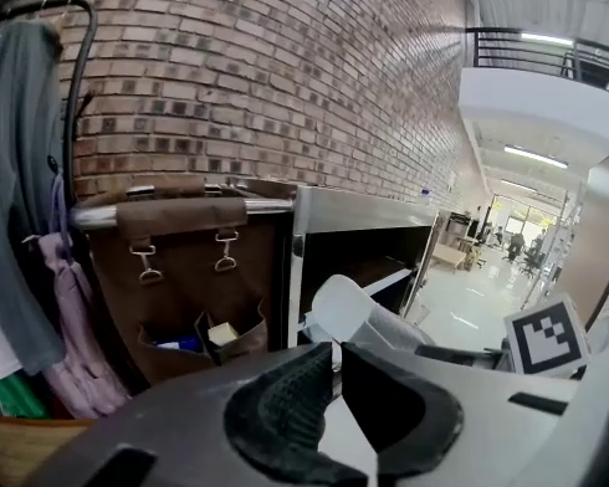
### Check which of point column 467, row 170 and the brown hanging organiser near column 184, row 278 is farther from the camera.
point column 467, row 170

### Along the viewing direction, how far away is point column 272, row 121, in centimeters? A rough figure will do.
71 centimeters

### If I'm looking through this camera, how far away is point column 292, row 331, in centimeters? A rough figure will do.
39 centimeters

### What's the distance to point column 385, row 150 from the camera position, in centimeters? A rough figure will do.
118 centimeters

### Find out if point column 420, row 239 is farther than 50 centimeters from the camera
yes

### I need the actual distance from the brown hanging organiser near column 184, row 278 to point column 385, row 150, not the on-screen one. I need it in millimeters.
1380 millimeters

